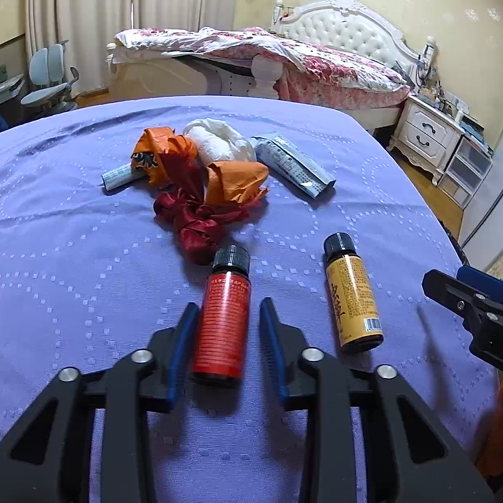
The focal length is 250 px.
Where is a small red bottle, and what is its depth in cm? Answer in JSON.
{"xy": [223, 320], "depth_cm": 10.4}
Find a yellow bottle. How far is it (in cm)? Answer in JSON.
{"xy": [350, 297], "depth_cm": 11.6}
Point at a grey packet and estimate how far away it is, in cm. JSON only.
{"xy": [293, 165], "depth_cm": 19.3}
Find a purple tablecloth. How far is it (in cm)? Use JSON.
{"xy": [22, 279], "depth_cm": 12.7}
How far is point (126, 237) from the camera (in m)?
0.157
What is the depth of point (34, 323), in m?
0.111
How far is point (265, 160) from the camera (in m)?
0.211
